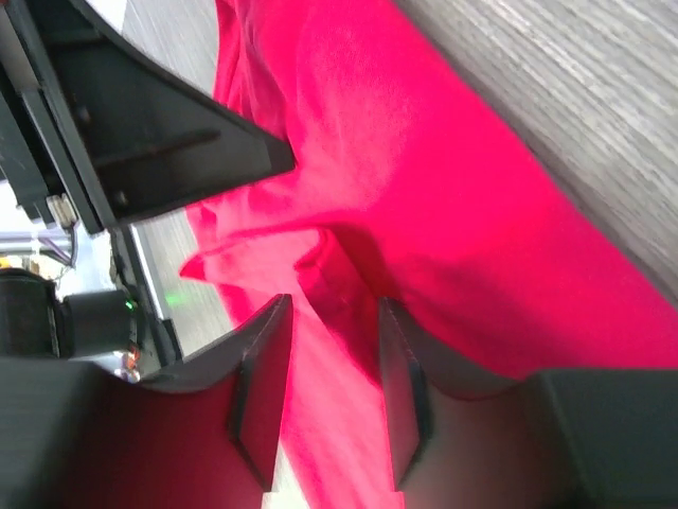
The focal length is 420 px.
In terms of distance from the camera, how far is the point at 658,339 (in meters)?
0.100

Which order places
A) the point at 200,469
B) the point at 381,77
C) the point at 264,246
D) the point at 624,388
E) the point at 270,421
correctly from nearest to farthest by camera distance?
the point at 624,388
the point at 200,469
the point at 270,421
the point at 381,77
the point at 264,246

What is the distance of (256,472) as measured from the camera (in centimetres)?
8.7

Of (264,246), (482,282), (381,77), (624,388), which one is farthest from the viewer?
(264,246)

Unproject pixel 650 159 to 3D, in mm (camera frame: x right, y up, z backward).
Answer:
(77, 24, -102)

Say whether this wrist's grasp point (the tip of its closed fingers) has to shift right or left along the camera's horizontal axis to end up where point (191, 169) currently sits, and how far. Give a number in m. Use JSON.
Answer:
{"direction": "left", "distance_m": 0.056}

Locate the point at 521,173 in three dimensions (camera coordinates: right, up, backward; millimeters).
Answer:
(52, 23, -120)

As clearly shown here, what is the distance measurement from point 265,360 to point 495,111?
0.338 ft

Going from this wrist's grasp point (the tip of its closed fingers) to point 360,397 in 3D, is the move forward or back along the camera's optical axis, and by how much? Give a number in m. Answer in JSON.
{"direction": "forward", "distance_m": 0.032}

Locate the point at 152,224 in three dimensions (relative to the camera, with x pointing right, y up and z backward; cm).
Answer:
(-17.6, 2.8, -38.5)

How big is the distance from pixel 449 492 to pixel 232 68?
0.241 meters

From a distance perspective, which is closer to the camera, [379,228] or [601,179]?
[601,179]

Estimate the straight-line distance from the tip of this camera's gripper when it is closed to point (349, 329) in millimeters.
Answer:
16

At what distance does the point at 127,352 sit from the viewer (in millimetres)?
397

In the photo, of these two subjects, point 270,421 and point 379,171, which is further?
point 379,171

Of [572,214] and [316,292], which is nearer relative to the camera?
[572,214]

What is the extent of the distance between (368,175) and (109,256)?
426mm

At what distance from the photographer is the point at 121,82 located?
145 millimetres

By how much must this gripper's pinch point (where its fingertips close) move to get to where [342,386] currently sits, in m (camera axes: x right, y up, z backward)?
(0.004, -0.043, -0.040)

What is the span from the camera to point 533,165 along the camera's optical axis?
11.9 centimetres

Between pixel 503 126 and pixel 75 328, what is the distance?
380 mm

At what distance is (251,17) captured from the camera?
0.638 feet

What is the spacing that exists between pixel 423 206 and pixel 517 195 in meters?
0.031

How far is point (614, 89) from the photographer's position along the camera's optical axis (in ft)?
0.351

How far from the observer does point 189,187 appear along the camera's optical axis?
0.165 metres

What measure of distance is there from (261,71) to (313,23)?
44 mm

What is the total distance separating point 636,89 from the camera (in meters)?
0.103
